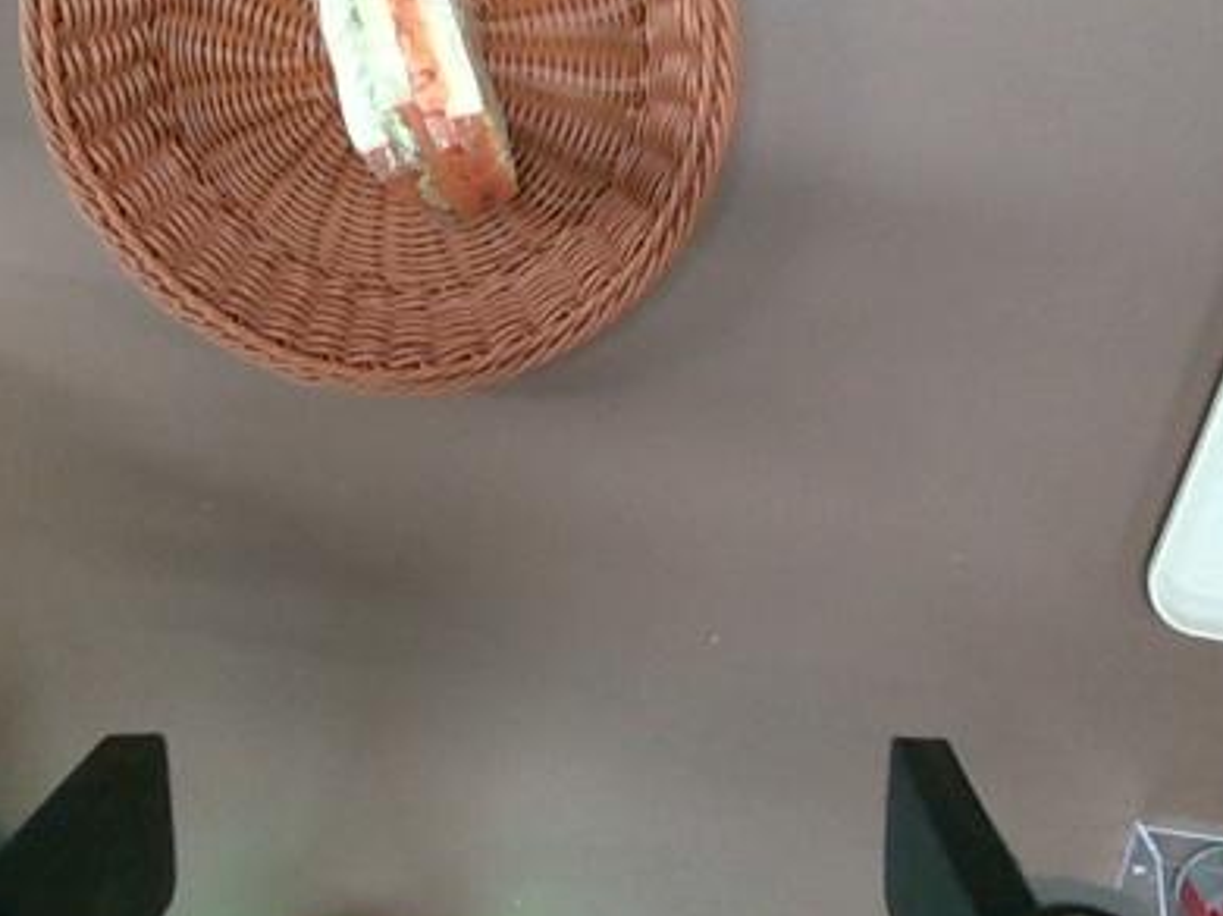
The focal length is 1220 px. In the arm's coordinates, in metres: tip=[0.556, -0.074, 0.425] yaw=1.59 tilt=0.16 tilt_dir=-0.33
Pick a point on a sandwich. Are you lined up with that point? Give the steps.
Sandwich: pixel (409, 39)
Where the gripper would land: (644, 207)
Gap right in the image ≈ -0.083 m
Gap up in the image ≈ 0.076 m
Image right, in the arm's axes = (cos(yaw), sin(yaw)) = (cos(1.59), sin(1.59)) = (-0.019, 1.000)
Image up, in the arm's axes = (-sin(yaw), cos(yaw)) = (-1.000, -0.019)
Move = gap right × image right + gap up × image up = -0.083 × (-0.019, 1.000) + 0.076 × (-1.000, -0.019) = (-0.074, -0.084) m
Target = tip + move = (0.556, -0.074) + (-0.074, -0.084) = (0.482, -0.158) m
Length of the move = √((-0.074)² + (-0.084)²) = 0.112 m
Lined up (within 0.02 m)? 0.112 ≥ 0.02, so no
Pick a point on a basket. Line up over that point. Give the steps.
Basket: pixel (136, 189)
Where the gripper would land: (644, 207)
Gap right in the image ≈ -0.223 m
Gap up in the image ≈ 0.008 m
Image right, in the arm's axes = (cos(yaw), sin(yaw)) = (cos(1.59), sin(1.59)) = (-0.019, 1.000)
Image up, in the arm's axes = (-sin(yaw), cos(yaw)) = (-1.000, -0.019)
Move = gap right × image right + gap up × image up = -0.223 × (-0.019, 1.000) + 0.008 × (-1.000, -0.019) = (-0.004, -0.223) m
Target = tip + move = (0.556, -0.074) + (-0.004, -0.223) = (0.552, -0.297) m
Length of the move = √((-0.004)² + (-0.223)²) = 0.223 m
Lined up before the move (within 0.02 m)? 0.223 ≥ 0.02, so no
